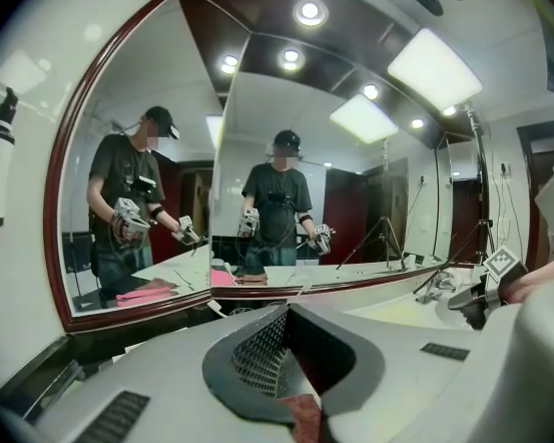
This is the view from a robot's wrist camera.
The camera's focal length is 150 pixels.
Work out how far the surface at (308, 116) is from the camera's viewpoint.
Approx. 132 centimetres
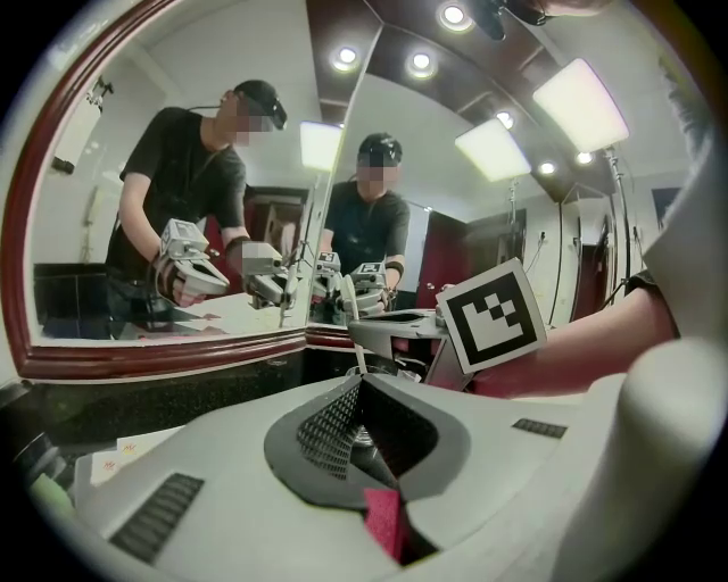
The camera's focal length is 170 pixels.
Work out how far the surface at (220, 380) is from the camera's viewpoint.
Approx. 16 centimetres
